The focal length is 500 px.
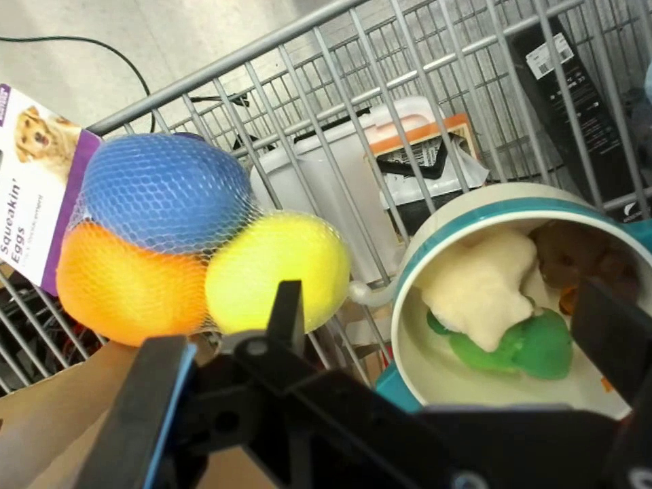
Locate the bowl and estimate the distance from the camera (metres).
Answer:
[541, 197], 0.219 metres

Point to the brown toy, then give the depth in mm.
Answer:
(572, 255), 235 mm

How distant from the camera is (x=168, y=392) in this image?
0.100 meters

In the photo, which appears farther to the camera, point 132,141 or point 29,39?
point 29,39

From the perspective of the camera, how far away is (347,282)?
10.39 inches

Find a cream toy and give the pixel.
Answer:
(481, 285)

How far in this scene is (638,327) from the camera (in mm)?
122

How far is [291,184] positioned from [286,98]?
12.69 inches

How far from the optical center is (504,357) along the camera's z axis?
0.256 meters

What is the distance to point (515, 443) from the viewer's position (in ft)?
0.280

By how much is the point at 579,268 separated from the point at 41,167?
28.8 cm

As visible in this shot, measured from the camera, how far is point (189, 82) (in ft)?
0.880

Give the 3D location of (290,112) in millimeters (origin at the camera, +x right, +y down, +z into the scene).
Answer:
(-68, -254, 961)

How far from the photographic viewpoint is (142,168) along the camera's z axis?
0.237 metres

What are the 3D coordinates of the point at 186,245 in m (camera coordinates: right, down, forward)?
(-0.068, 0.001, 0.248)

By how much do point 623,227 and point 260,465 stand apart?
0.580 ft

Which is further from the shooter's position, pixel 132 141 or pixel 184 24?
pixel 184 24

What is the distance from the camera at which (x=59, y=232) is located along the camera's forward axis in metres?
0.288

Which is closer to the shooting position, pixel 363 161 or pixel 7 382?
pixel 7 382

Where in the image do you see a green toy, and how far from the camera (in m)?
(538, 347), 0.249 m

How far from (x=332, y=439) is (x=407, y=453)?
0.60 inches
